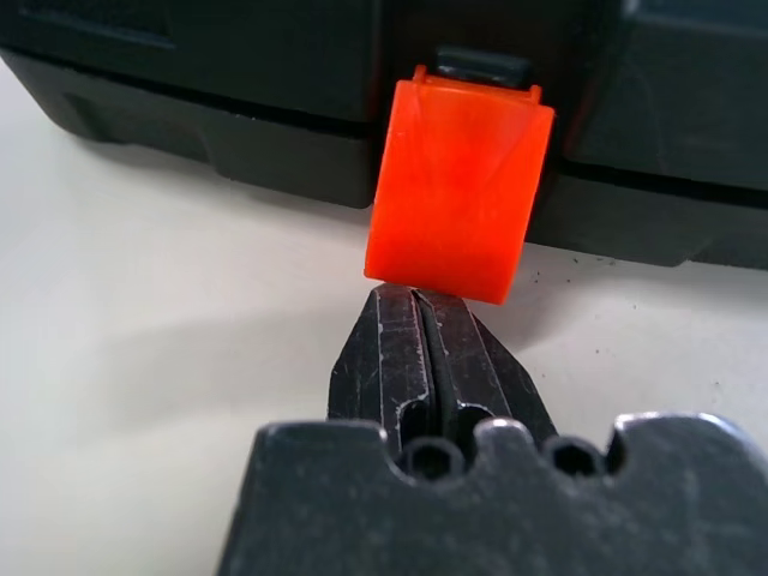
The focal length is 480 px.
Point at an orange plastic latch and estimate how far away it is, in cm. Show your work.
Pixel: (465, 150)
Opposite edges: (438, 291), (478, 86)
Apparent span = √((478 − 438)² + (291 − 86)²) = 209 px
Physical span ≈ 3.5 cm
Distance = focal length × physical span / apparent span = 480 × 3.5 / 209 = 8.0 cm
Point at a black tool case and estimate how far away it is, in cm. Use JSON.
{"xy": [270, 90], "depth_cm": 8.6}
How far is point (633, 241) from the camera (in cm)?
9.9
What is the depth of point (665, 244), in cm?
9.7
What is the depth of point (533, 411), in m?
0.06
